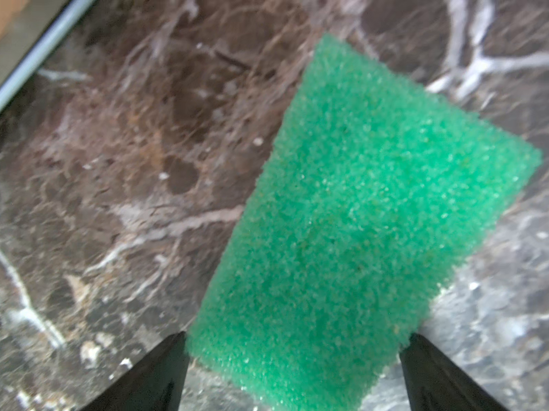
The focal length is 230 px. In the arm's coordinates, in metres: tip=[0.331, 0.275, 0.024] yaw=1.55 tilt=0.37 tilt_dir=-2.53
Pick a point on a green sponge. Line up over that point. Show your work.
Green sponge: pixel (382, 144)
Going straight down, the gripper lands at: (297, 326)
Gap right in the image: about 0.029 m
Gap up in the image: about 0.073 m
Image right, in the arm's axes = (cos(yaw), sin(yaw)) = (cos(1.55), sin(1.55)) = (0.021, 1.000)
Image up, in the arm's axes = (-sin(yaw), cos(yaw)) = (-1.000, 0.021)
Move = gap right * image right + gap up * image up = 0.029 * (0.021, 1.000) + 0.073 * (-1.000, 0.021) = (-0.072, 0.031) m
Target = tip + move = (0.331, 0.275) + (-0.072, 0.031) = (0.259, 0.306) m
Length of the move = sqrt((-0.072)^2 + 0.031^2) = 0.078 m
Lined up before the move (within 0.02 m)? 0.078 >= 0.02, so no
